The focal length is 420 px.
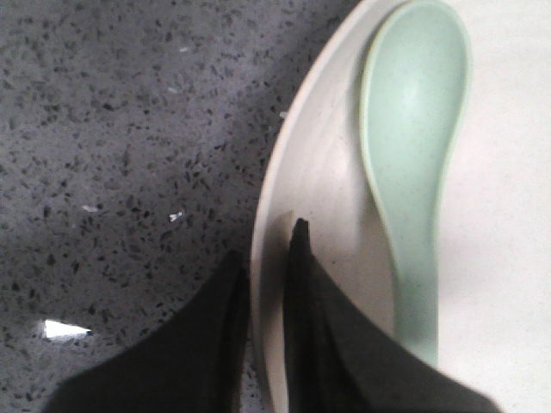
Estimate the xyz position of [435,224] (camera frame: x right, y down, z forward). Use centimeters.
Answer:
(5.5, 1.3, 14.7)

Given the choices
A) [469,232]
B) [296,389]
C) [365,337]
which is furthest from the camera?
[469,232]

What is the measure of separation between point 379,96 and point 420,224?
0.148 feet

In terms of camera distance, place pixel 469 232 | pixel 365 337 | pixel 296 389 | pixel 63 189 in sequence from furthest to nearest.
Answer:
pixel 469 232
pixel 63 189
pixel 296 389
pixel 365 337

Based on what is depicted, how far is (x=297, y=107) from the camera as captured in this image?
4.50 inches

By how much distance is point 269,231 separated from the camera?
11.7cm

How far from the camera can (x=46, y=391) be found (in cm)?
12.9

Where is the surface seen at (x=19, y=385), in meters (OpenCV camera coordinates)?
(-0.077, 0.059, 0.127)

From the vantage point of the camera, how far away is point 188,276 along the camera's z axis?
5.41 inches

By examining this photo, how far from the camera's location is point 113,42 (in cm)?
13.2

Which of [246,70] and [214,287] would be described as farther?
[246,70]

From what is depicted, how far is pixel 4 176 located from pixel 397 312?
13.5 centimetres

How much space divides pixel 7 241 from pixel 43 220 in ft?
0.038

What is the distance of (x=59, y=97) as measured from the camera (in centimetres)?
12.9

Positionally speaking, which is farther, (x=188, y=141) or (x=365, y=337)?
(x=188, y=141)

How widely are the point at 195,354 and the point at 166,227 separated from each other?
2.83 inches

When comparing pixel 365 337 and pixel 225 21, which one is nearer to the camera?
pixel 365 337

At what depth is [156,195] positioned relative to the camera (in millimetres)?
135

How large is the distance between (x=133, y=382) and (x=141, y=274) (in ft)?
0.253

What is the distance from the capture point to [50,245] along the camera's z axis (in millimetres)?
129

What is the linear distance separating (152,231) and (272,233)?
0.041m

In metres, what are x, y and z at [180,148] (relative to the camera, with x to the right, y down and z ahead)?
(-0.031, -0.013, 0.137)

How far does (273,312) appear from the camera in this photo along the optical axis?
0.405 ft
